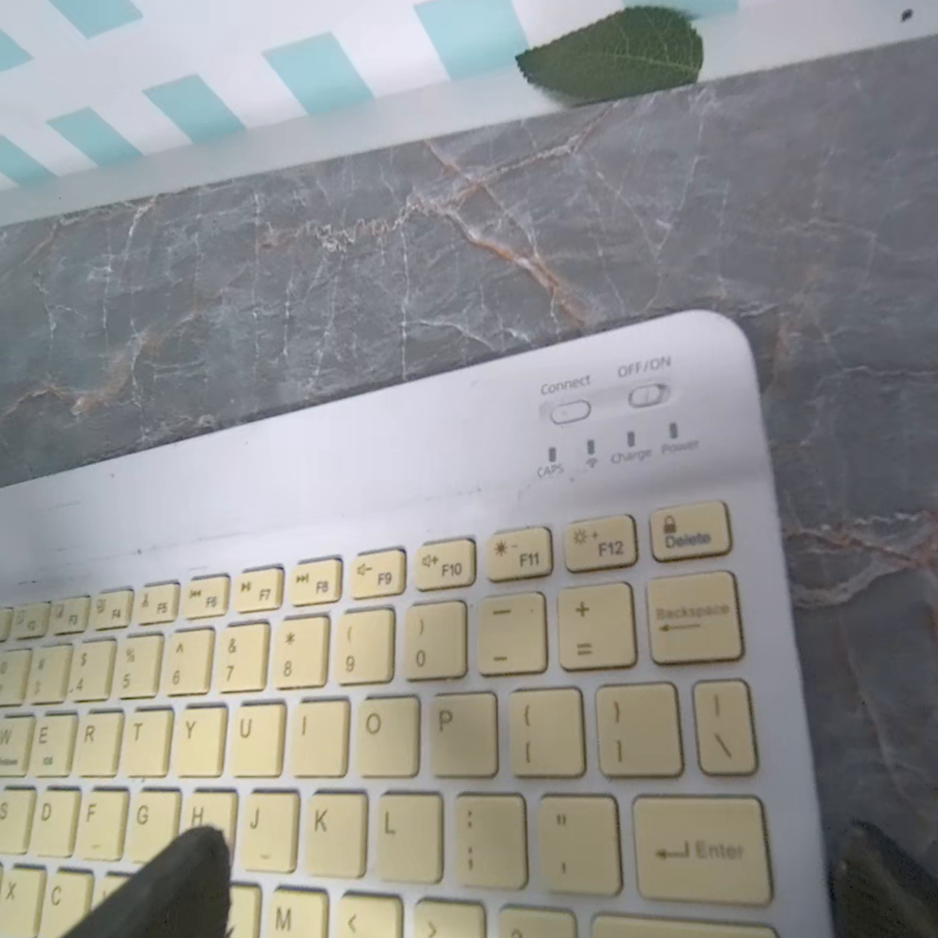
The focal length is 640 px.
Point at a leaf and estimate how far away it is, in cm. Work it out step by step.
Pixel: (614, 51)
Edges: (522, 76), (701, 36)
Apparent size = √((701 - 522)² + (76 - 36)²) = 183 px
Real size ≈ 5.1 cm
Distance = focal length · real size / apparent size = 640 · 5.1 / 183 = 17.8 cm
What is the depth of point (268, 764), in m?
0.137
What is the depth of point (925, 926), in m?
0.073
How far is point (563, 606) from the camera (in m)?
0.123
